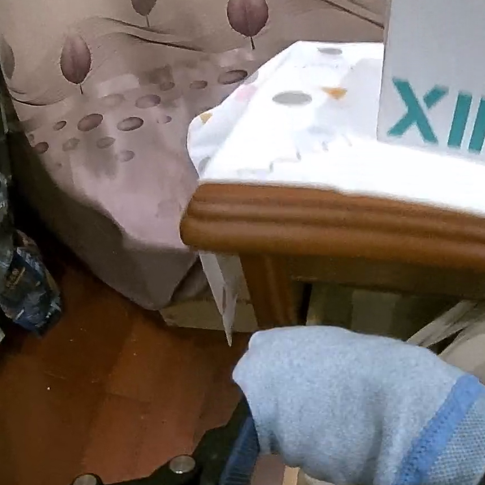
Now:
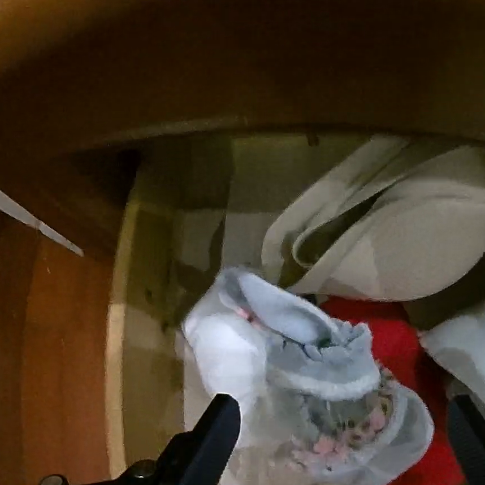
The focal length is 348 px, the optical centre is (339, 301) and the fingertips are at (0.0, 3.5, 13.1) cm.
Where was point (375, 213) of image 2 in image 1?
[458, 339]
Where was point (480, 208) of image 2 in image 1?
out of view
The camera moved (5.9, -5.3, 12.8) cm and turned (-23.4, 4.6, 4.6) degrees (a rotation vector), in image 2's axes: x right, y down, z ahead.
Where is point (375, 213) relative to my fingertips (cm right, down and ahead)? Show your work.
In image 1: (458, 339)
Lens distortion: too large to triangulate
Depth by eye ~ 13.6 cm
Right of the camera = (x - centre x) * depth / focal length = (375 - 339) * 13.6 / 348 = 1.4 cm
Down from the camera = (y - centre y) * depth / focal length = (213 - 301) * 13.6 / 348 = -3.4 cm
From the fingertips = (right, down, depth) - fingertips = (1.4, -3.4, 13.6) - (0.0, 3.5, 13.1) = (1.4, -6.9, 0.5) cm
Between the fingers? no
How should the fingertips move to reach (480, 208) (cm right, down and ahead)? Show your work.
In image 1: out of view, so can't triangulate
Depth by eye ~ 14.4 cm
Right of the camera ~ 6.4 cm
Down from the camera ~ -4.2 cm
From the fingertips = (right, down, depth) - fingertips = (6.4, -4.2, 14.4) - (0.0, 3.5, 13.1) = (6.4, -7.7, 1.3) cm
Between the fingers? no
